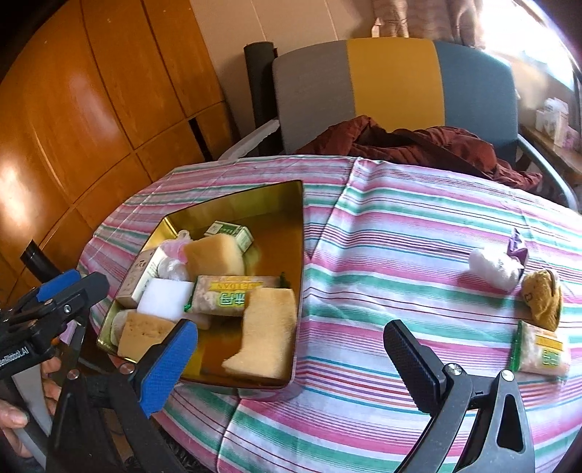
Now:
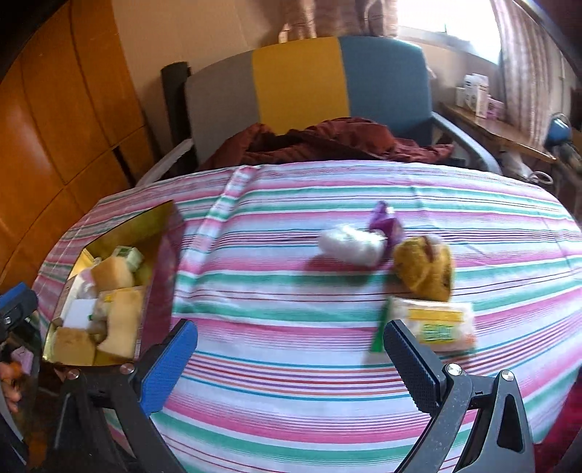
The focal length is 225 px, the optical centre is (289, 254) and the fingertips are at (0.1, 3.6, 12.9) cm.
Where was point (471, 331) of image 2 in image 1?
[567, 360]
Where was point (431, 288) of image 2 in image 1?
[548, 318]
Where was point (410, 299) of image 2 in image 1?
[535, 326]
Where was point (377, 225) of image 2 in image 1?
[515, 253]
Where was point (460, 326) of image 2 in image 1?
[561, 354]
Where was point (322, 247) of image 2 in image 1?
[472, 265]
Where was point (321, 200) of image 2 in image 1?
[453, 213]
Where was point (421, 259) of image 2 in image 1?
[547, 292]
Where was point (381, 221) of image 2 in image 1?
[519, 249]
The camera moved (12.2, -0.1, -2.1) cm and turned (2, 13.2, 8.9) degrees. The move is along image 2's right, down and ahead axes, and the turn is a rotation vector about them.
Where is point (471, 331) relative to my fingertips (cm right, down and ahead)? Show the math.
In image 1: (567, 360)
Lens distortion: too large to triangulate
Depth ≈ 14.8 cm
Right of the camera ≈ 16.9 cm
Down from the camera ≈ 7.1 cm
Offset = (right, down, depth) − fingertips = (16.9, 7.1, 14.8) − (0.1, 3.6, 12.9) = (16.8, 3.5, 1.9) cm
Between the fingers? no
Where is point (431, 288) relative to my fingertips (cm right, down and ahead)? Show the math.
In image 1: (548, 318)
Lens distortion: too large to triangulate
Depth ≈ 18.9 cm
Right of the camera ≈ 14.1 cm
Down from the camera ≈ 3.3 cm
Offset = (right, down, depth) − fingertips = (14.1, 3.3, 18.9) − (0.1, 3.6, 12.9) = (14.0, -0.3, 6.0) cm
Between the fingers? no
